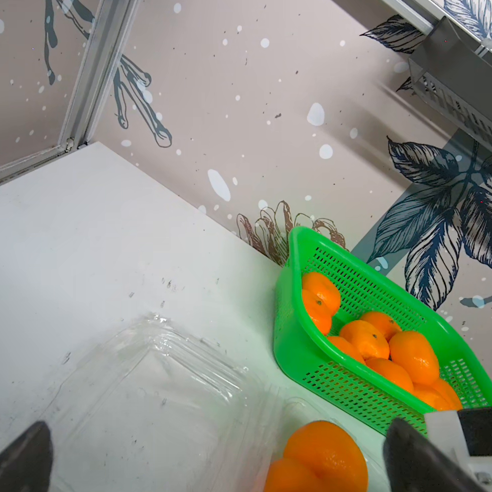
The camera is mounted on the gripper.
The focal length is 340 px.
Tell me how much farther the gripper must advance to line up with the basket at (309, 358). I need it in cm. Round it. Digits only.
24
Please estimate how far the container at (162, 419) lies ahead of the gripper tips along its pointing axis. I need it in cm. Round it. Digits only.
15
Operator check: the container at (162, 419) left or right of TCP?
left
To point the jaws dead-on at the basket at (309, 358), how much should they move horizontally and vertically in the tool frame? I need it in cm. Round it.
right 11, down 21
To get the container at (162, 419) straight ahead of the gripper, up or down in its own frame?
down
